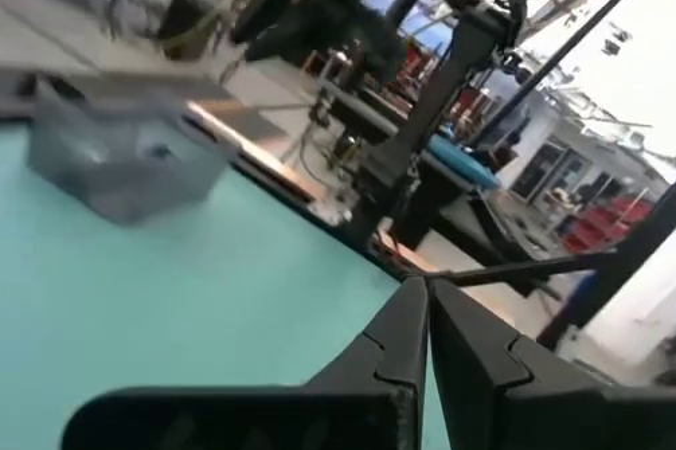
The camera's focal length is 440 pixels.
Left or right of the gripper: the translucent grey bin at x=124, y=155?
left
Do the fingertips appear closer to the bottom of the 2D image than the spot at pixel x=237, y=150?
yes
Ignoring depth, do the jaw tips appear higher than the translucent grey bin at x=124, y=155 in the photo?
no
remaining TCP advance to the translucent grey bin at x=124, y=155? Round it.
13 inches
